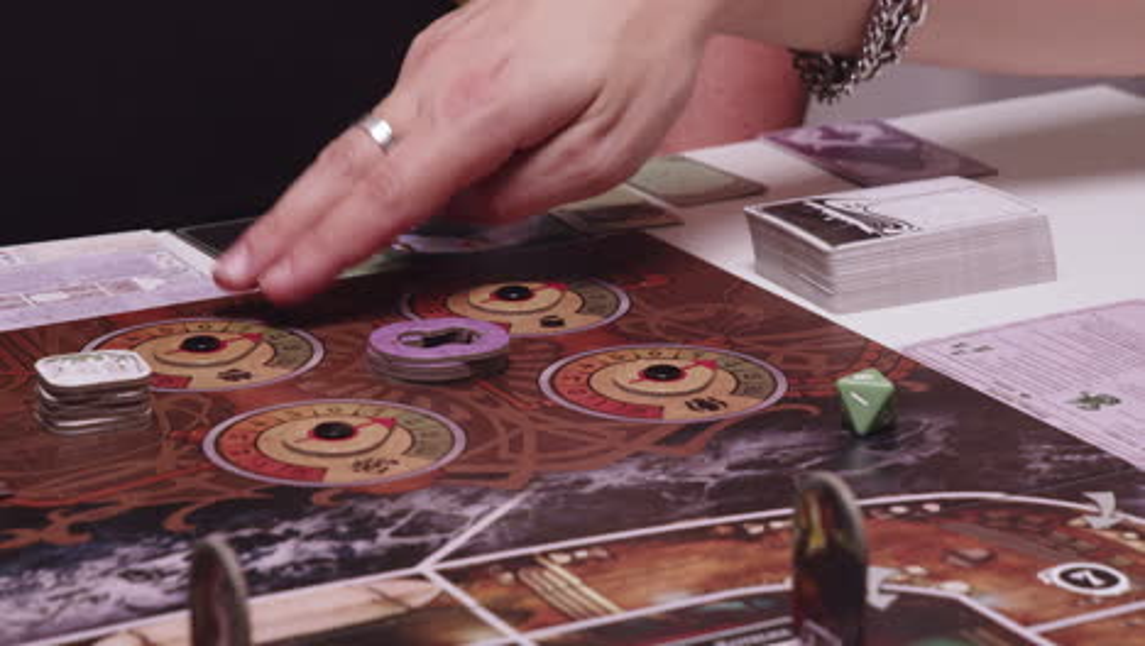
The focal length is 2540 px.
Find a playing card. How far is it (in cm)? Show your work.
Location: (877, 152)
Opposite edges: (767, 138), (996, 172)
Apparent span = sqrt((996 - 767)^2 + (172 - 138)^2) = 232 px
Actual span: about 7.6 cm
Distance = focal length * actual span / apparent span = 2540 * 7.6 / 232 = 83.2 cm
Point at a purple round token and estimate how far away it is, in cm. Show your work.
Location: (439, 341)
Opposite edges: (370, 341), (507, 338)
Apparent span = sqrt((507 - 370)^2 + (341 - 338)^2) = 137 px
Actual span: about 3.6 cm
Distance = focal length * actual span / apparent span = 2540 * 3.6 / 137 = 66.7 cm
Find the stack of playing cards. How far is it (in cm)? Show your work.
Location: (901, 243)
Opposite edges: (757, 248), (1050, 241)
Apparent span = sqrt((1050 - 757)^2 + (248 - 241)^2) = 293 px
Actual span: about 8.2 cm
Distance = focal length * actual span / apparent span = 2540 * 8.2 / 293 = 71.1 cm
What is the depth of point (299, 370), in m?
0.660
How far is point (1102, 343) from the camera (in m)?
0.670
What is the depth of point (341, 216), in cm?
70.1
